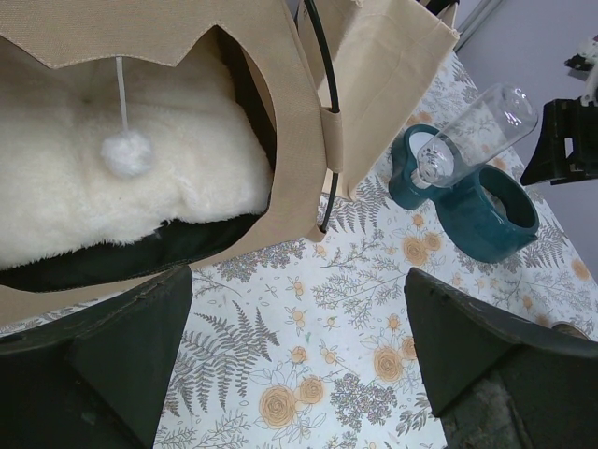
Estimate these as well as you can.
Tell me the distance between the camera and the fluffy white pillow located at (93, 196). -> 30.7 cm
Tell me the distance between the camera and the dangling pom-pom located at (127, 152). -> 28.9 cm
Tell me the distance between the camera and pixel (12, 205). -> 27.5 cm
